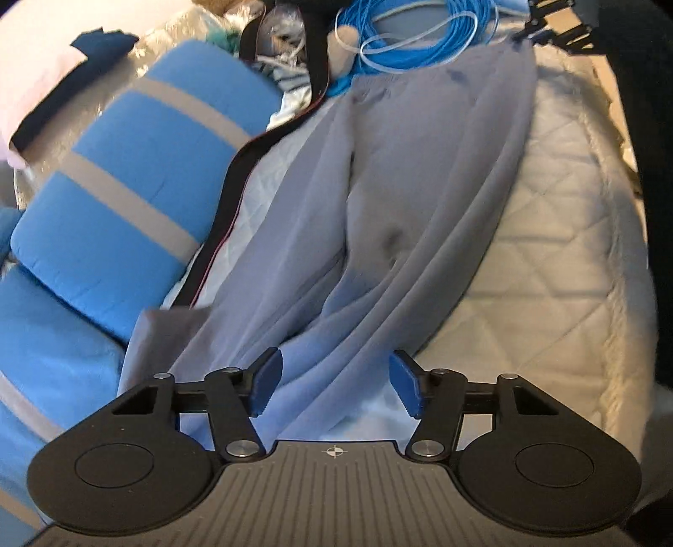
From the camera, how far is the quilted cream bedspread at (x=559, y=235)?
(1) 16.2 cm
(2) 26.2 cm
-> 1
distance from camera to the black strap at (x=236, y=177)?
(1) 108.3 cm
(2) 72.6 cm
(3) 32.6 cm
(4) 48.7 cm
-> 4
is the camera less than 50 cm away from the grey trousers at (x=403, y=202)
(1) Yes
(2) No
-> 1
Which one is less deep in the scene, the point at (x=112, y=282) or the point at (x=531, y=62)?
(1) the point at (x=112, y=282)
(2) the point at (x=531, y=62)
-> 2
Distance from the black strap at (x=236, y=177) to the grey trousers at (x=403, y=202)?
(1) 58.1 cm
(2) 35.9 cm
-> 2
